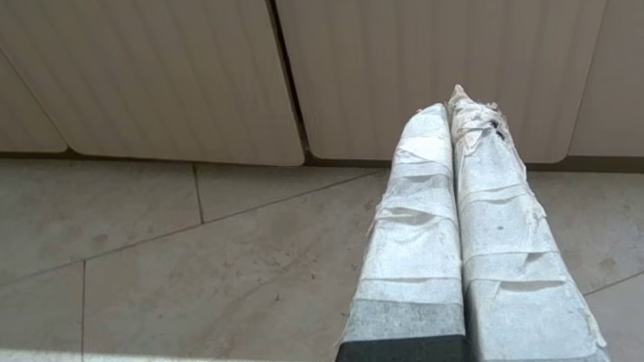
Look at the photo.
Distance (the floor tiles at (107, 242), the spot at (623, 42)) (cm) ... 82.8
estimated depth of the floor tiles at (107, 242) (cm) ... 95.5
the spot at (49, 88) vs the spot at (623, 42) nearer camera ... spot at (623, 42)
